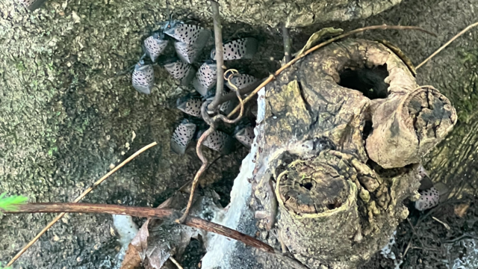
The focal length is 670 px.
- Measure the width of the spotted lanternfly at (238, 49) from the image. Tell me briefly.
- About 0.4 inches.
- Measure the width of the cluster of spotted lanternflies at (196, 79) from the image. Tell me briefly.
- About 2.9 inches.
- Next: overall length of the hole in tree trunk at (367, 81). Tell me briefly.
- close to 1.0 inches
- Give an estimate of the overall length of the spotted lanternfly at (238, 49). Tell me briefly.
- Estimated 1.1 inches.
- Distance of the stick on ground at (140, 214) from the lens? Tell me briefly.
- Estimated at 13.5 inches.
